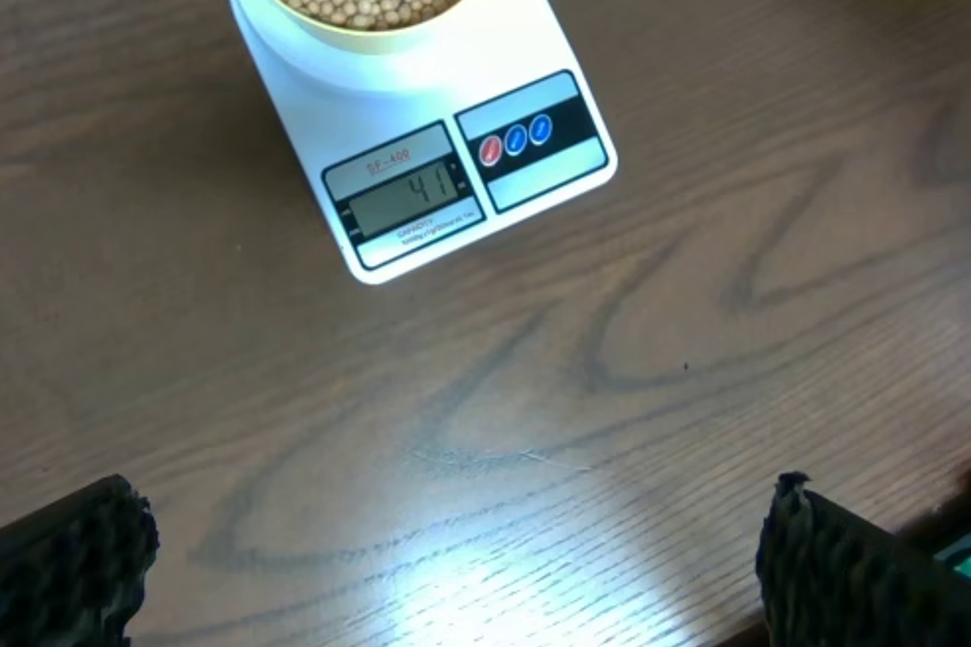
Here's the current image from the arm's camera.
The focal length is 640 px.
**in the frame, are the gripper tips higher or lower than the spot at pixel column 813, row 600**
In the frame, the gripper tips appear higher than the spot at pixel column 813, row 600.

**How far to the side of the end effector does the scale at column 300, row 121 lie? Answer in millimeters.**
Best guess: 79 mm left.

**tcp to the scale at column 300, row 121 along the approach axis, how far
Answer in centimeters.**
About 24.9 cm along the axis.

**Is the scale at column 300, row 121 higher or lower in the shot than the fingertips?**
In the shot, the scale at column 300, row 121 appears higher than the fingertips.

